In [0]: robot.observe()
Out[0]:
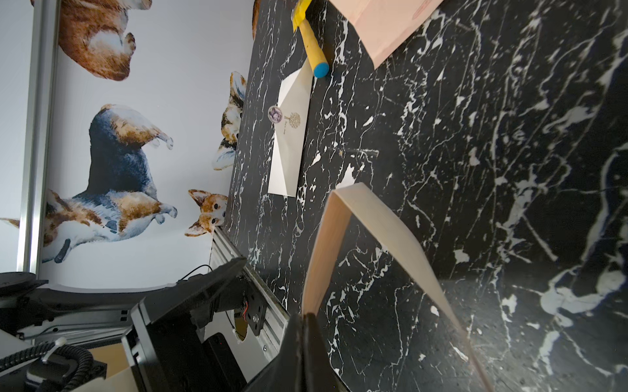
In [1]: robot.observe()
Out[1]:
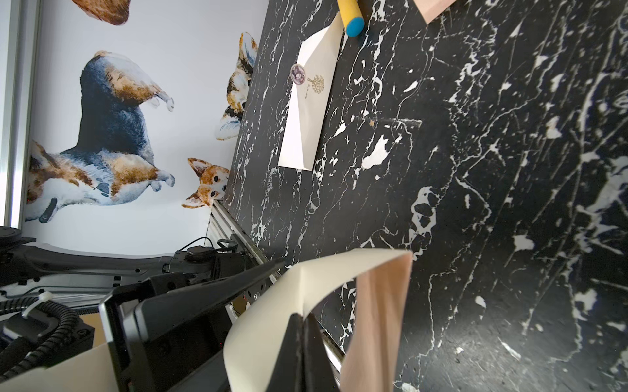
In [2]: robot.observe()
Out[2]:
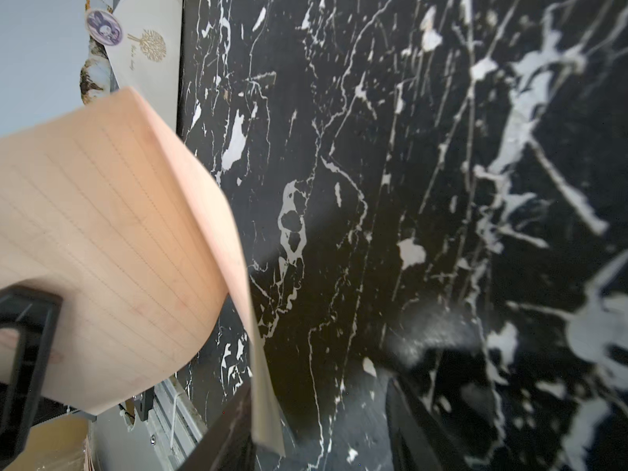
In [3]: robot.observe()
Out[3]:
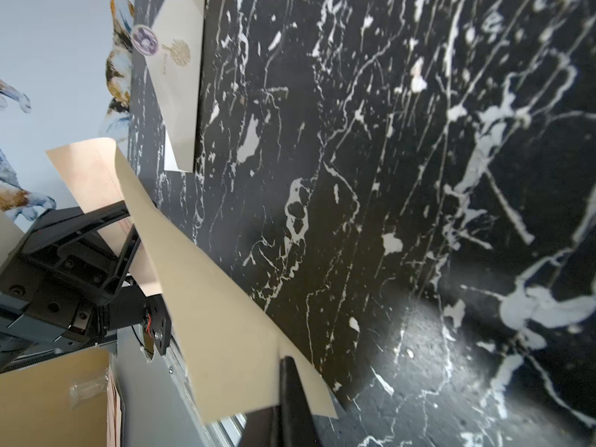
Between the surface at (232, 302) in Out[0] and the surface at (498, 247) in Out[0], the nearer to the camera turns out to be the surface at (498, 247) in Out[0].
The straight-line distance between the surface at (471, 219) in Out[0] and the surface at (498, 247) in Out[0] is 2.5 cm.
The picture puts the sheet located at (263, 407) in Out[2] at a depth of 9.6 cm.
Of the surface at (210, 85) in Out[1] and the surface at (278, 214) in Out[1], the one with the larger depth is the surface at (210, 85) in Out[1].
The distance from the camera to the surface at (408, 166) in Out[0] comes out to 22.5 cm.
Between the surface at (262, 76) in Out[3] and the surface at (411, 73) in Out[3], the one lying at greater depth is the surface at (262, 76) in Out[3].
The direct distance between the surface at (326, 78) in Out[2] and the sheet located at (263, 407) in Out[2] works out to 13.8 cm.
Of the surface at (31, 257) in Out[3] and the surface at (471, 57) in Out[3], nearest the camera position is the surface at (471, 57) in Out[3].
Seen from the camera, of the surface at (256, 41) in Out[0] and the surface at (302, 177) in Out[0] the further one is the surface at (256, 41) in Out[0].
